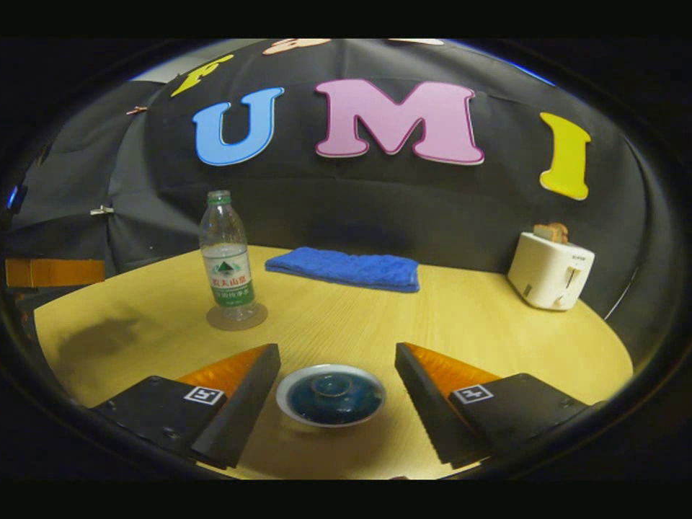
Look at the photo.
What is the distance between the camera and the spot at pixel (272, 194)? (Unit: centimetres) 62.2
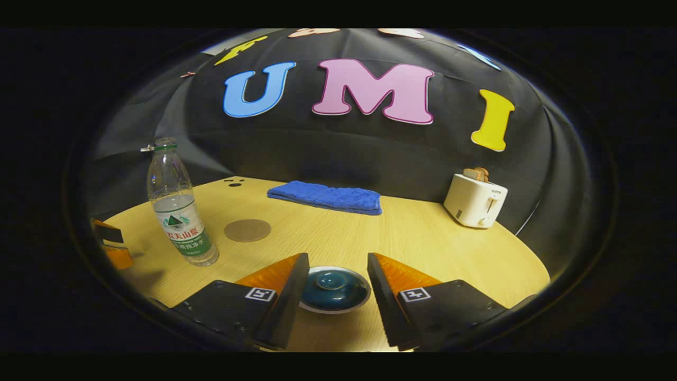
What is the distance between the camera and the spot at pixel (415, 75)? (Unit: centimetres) 40.4
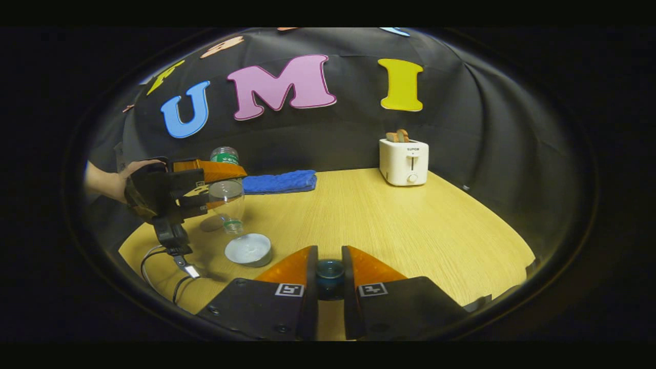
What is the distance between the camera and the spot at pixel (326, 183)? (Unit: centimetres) 61.2
